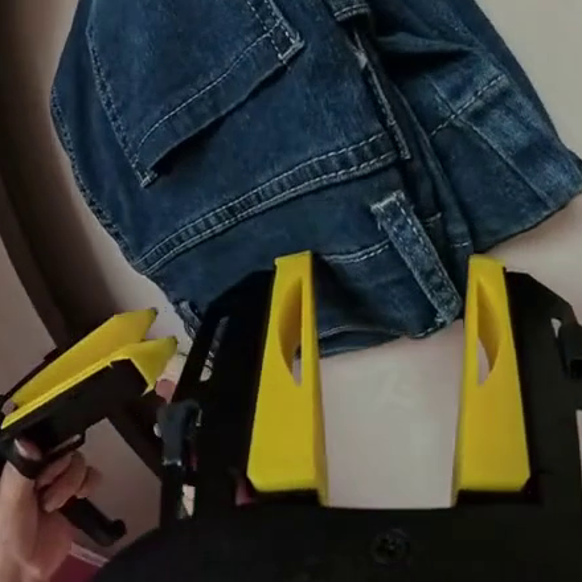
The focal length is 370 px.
| the folded blue denim jeans @ <283, 85> distance to camera | 0.115 metres |
| point <426, 160> distance to camera | 0.116 metres |
| point <89, 124> distance to camera | 0.183 metres |
| point <520, 404> distance to camera | 0.063 metres |
| point <488, 91> distance to camera | 0.099 metres |
| point <181, 277> distance to camera | 0.197 metres |
